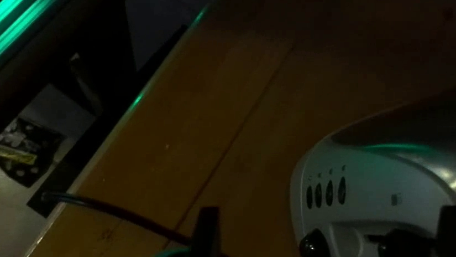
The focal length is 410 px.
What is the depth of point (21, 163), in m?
1.046
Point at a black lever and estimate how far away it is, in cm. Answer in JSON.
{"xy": [404, 250], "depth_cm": 19.7}
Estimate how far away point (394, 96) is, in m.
0.381
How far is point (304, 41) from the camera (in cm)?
36.8
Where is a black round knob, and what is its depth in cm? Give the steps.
Location: (316, 247)
Edge pixels: (299, 250), (328, 245)
Apparent size = sqrt((328 - 299)^2 + (250 - 245)^2) = 29 px
Actual size: about 2.1 cm
Depth = focal length * actual size / apparent size = 410 * 2.1 / 29 = 29.7 cm
